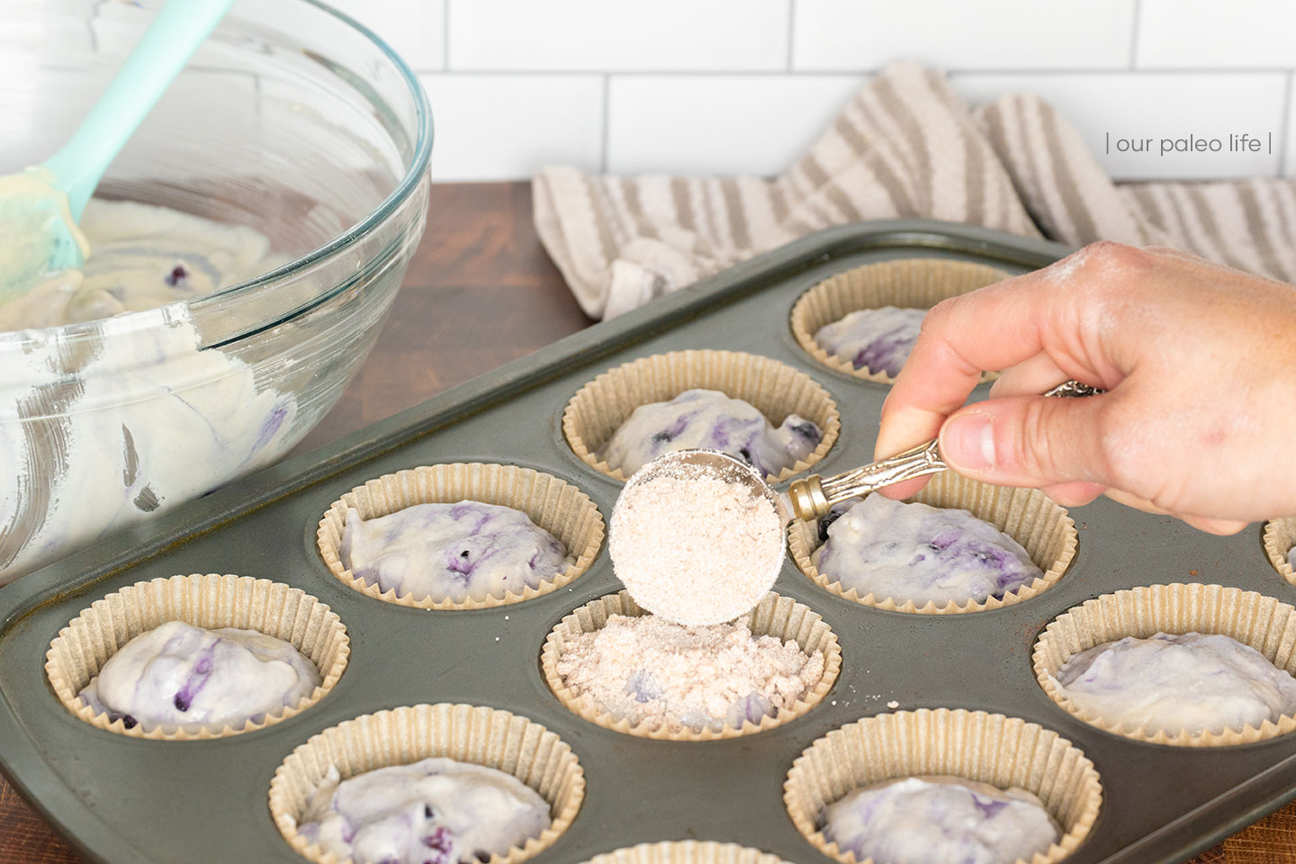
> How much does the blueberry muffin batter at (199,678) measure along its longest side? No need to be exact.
It comes to about 2 in.
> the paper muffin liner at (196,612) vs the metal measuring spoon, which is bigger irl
Larger one: the metal measuring spoon.
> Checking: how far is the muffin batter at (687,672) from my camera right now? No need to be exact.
About 20 in from the camera.
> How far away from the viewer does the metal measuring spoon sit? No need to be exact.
Close to 20 in.
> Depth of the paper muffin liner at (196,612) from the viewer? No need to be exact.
Maybe 20 in.
